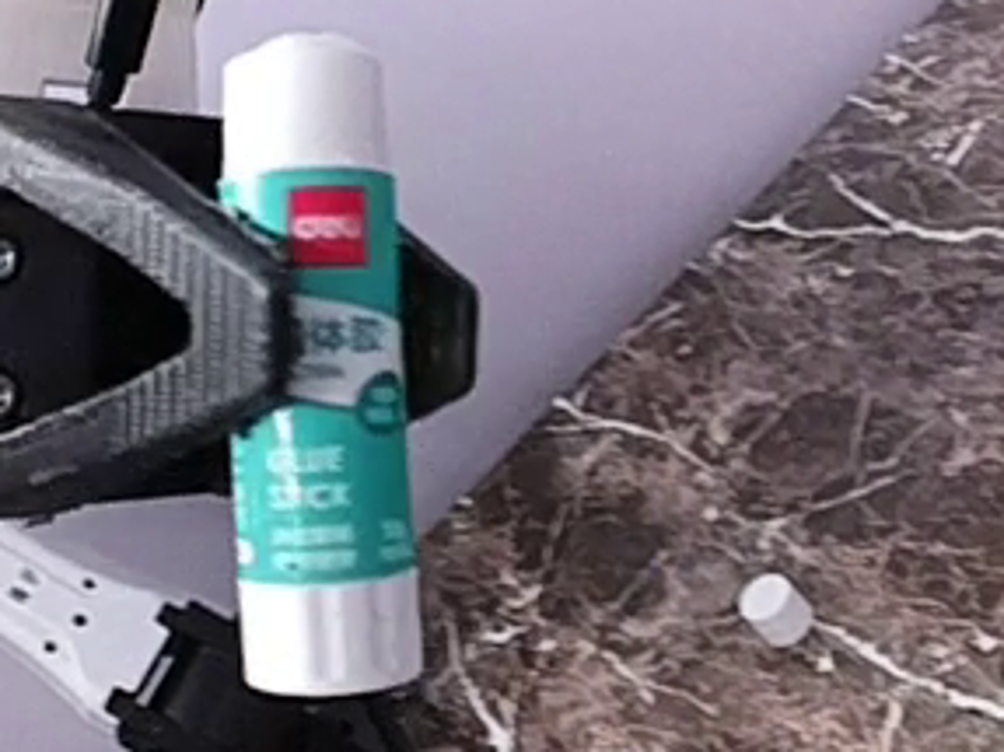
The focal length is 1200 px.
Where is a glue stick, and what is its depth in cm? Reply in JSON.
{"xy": [323, 501], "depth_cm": 14.4}
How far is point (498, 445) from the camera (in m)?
0.77
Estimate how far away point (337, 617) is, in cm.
14.4
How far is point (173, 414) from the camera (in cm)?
14.7
